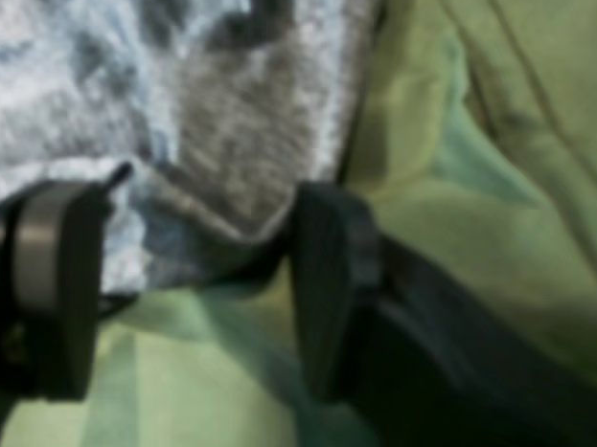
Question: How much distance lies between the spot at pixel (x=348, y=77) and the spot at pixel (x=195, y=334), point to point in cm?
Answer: 7.9

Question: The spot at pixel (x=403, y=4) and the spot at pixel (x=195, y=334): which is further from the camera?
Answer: spot at pixel (x=403, y=4)

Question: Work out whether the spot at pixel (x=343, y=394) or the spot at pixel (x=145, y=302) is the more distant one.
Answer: spot at pixel (x=145, y=302)

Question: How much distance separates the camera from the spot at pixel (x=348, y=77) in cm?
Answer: 14.4

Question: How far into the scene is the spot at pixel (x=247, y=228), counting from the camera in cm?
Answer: 12.6

